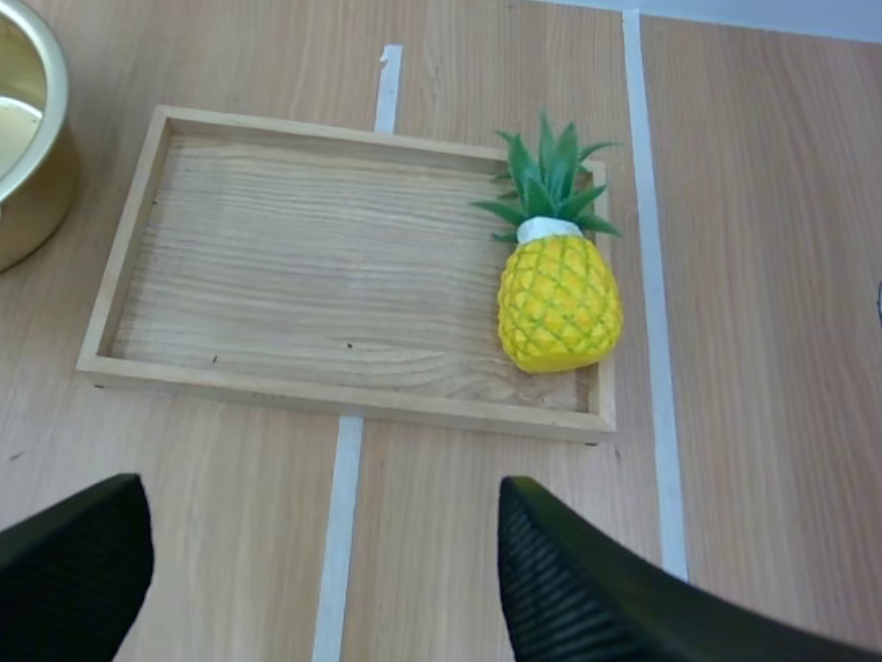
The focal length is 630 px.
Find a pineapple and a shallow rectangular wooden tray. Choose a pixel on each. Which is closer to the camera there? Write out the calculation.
Pineapple: at (561, 318), depth ≈ 27.9 cm
Shallow rectangular wooden tray: at (302, 266), depth ≈ 34.1 cm
Depths: 27.9 < 34.1
Answer: pineapple
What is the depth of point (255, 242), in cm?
34.4
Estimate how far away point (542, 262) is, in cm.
29.2
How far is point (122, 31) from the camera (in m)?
0.402
